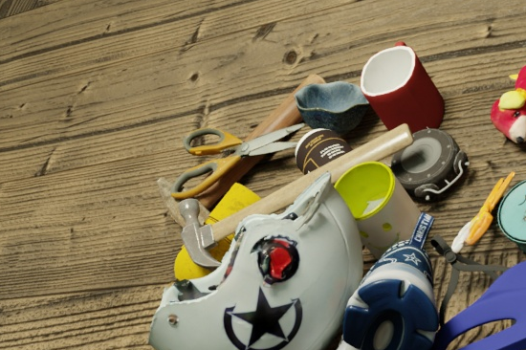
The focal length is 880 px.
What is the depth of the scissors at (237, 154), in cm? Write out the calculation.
Edge pixels: (170, 192), (303, 124)
Real size parallel to the image plane ≈ 21.6 cm
Size in pixels = √((303 − 170)² + (192 − 124)²) = 149 px
Depth = focal length × real size ÷ size in pixels = 880 × 21.6 ÷ 149 = 127.6 cm
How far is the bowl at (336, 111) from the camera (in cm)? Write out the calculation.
Edge pixels: (296, 106), (369, 106)
Real size parallel to the image plane ≈ 10.1 cm
Size in pixels = 369 − 296 = 73 px
Depth = focal length × real size ÷ size in pixels = 880 × 10.1 ÷ 73 = 121.8 cm
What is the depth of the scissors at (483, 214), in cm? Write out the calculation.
Edge pixels: (515, 175), (454, 252)
Real size parallel to the image plane ≈ 11.6 cm
Size in pixels = √((515 − 454)² + (252 − 175)²) = 98 px
Depth = focal length × real size ÷ size in pixels = 880 × 11.6 ÷ 98 = 104.2 cm
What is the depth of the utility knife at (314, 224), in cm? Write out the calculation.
Edge pixels: (271, 217), (359, 232)
Real size parallel to the image plane ≈ 11.5 cm
Size in pixels = √((359 − 271)² + (232 − 217)²) = 89 px
Depth = focal length × real size ÷ size in pixels = 880 × 11.5 ÷ 89 = 113.7 cm
